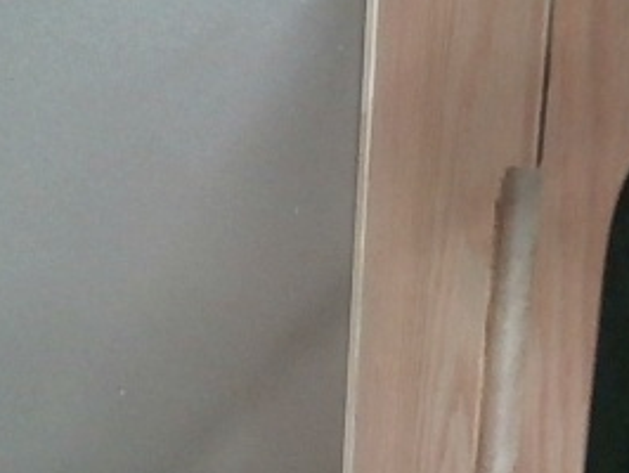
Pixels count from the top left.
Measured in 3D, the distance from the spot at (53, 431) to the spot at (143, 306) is 5.8 centimetres.
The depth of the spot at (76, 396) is 35.8 centimetres.
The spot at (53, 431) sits 35.9 centimetres from the camera.
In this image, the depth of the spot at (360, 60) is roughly 36.2 centimetres.
